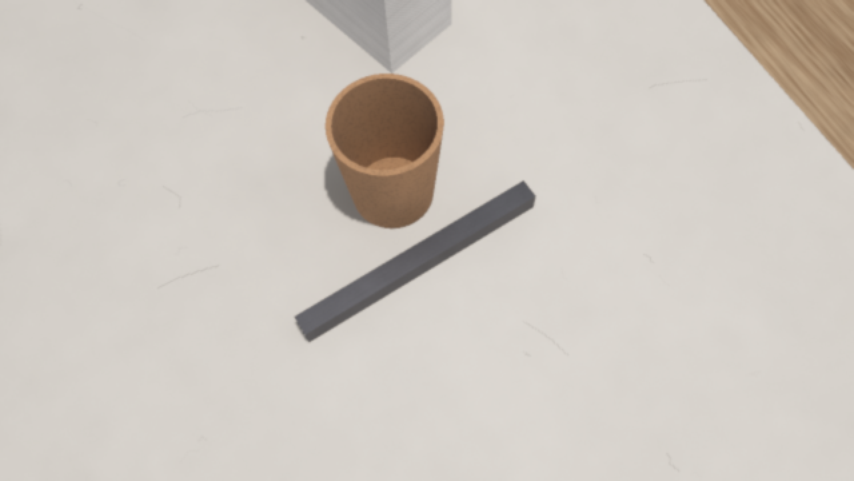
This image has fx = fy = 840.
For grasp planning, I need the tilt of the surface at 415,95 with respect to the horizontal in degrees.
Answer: 85 degrees
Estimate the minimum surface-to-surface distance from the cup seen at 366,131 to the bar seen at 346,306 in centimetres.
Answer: 1.3 cm
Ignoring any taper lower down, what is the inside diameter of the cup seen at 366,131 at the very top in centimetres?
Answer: 4.5 cm
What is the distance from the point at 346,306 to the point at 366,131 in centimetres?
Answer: 8.2 cm
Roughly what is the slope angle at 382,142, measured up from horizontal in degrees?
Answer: 85 degrees
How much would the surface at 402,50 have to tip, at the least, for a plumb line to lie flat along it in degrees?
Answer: 0 degrees
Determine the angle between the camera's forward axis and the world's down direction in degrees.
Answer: 24 degrees
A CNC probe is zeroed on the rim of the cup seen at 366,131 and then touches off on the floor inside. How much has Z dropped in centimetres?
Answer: 6.0 cm
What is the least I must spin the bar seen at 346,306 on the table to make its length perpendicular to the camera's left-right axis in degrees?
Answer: 60 degrees
